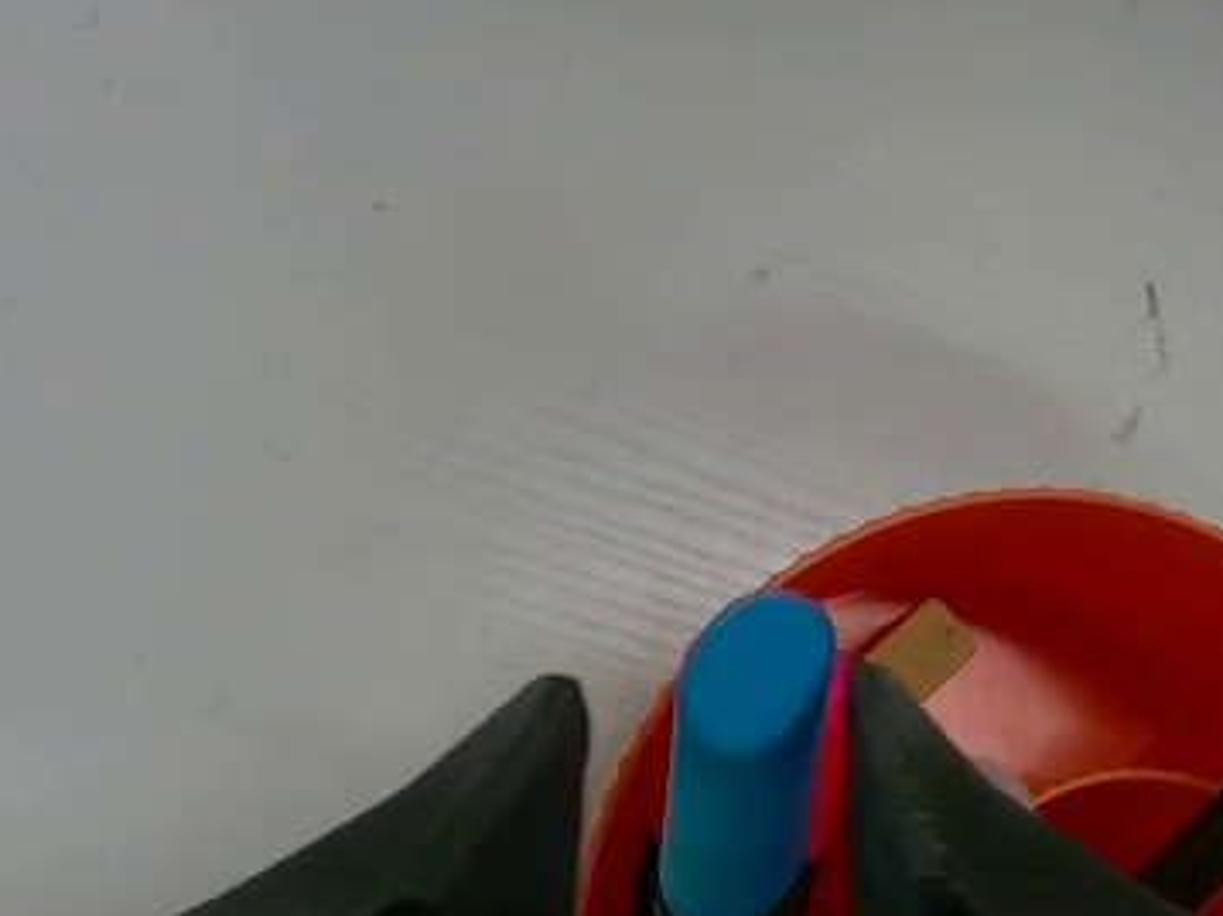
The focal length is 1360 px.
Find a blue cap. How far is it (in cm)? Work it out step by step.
Location: (760, 668)
Edges: (675, 755), (814, 775)
Apparent size = sqrt((814 - 675)^2 + (775 - 755)^2) = 140 px
Actual size ≈ 1.8 cm
Distance = focal length * actual size / apparent size = 1360 * 1.8 / 140 = 17.5 cm
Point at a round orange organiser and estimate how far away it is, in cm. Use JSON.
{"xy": [1146, 644], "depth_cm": 24.3}
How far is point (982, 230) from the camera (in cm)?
32.3
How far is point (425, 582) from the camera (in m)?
0.28
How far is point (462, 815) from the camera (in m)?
0.10
